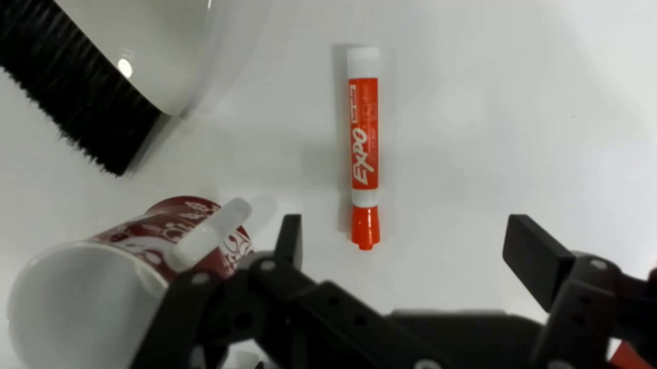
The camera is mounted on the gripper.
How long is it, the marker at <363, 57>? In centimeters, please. approximately 12 cm
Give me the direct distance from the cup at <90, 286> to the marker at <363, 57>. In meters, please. approximately 0.20 m
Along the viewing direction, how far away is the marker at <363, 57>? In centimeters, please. approximately 21 cm
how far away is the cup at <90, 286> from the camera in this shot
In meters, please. approximately 0.21 m
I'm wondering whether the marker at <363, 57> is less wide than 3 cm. yes
